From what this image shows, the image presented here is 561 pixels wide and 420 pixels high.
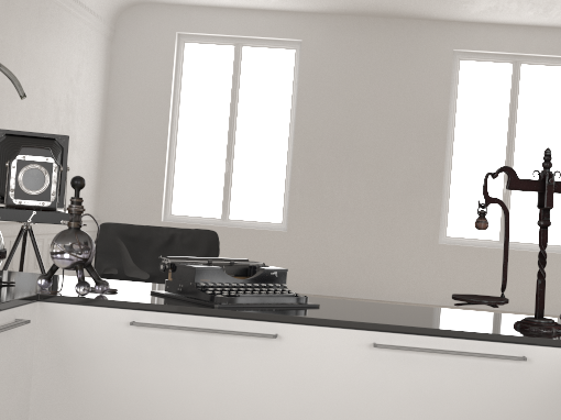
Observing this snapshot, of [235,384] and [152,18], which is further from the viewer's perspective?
[152,18]

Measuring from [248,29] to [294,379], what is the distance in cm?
1127

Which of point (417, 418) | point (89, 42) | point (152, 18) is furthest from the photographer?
point (152, 18)

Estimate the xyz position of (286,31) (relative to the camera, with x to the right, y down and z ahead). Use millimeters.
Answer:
(84, -2444, 13269)

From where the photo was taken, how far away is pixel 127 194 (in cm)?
1347

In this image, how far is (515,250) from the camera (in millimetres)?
12974

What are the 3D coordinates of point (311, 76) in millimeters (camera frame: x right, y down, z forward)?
(428, -1822, 13235)

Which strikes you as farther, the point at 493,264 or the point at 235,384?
the point at 493,264

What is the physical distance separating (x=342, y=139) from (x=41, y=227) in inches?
169

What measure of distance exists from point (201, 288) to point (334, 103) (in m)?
10.8

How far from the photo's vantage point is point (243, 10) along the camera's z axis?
43.7ft

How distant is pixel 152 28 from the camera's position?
13448mm

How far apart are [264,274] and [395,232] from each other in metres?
10.5

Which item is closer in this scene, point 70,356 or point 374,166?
point 70,356

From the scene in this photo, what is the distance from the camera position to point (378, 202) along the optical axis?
1314 cm

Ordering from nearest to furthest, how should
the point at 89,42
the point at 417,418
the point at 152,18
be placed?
the point at 417,418 < the point at 89,42 < the point at 152,18

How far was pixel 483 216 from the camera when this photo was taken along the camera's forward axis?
2.52m

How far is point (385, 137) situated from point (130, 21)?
12.7 ft

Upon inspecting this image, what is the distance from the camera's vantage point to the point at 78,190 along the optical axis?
8.49ft

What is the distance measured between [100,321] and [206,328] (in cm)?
27

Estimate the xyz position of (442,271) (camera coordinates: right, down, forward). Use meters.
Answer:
(2.18, 0.82, 13.06)

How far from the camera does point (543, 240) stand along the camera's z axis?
2.59 m

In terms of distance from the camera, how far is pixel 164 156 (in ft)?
44.0
